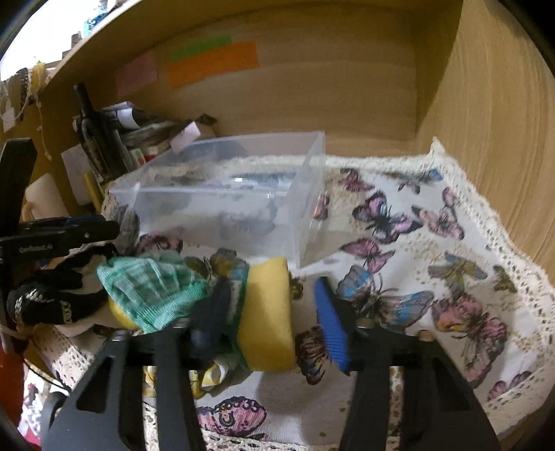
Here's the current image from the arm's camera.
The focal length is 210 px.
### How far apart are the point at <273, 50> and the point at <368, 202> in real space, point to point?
336 mm.

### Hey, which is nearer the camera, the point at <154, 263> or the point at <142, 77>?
The point at <154, 263>.

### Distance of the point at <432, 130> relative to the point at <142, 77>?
636 mm.

